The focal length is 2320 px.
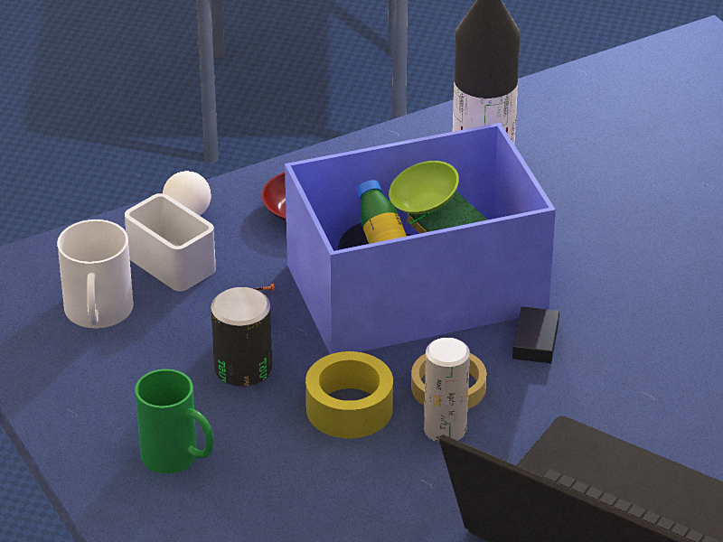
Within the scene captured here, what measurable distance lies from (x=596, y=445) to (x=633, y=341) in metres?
0.219

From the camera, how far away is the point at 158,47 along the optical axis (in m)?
5.024

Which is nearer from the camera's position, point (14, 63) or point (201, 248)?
point (201, 248)

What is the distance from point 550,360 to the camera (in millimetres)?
2970

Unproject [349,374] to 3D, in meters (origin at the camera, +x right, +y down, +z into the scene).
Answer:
(-0.015, 0.131, 2.922)

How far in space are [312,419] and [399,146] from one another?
16.00 inches

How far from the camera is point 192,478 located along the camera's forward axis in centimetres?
281.1

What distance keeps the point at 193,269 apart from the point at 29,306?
0.222m

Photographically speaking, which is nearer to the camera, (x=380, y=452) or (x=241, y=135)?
(x=380, y=452)

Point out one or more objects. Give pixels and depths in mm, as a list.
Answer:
- mug [169,422]: 2764 mm
- ball [189,191]: 3162 mm

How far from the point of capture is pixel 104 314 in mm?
3015

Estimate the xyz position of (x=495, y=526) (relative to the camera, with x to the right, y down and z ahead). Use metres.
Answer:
(0.155, 0.295, 2.679)

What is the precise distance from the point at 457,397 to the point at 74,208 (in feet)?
6.299

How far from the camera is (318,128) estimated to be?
4790 millimetres

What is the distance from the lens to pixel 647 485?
2.784 meters

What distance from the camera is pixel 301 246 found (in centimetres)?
302.3

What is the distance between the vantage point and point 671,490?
277.8cm

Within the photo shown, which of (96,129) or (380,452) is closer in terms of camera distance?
(380,452)
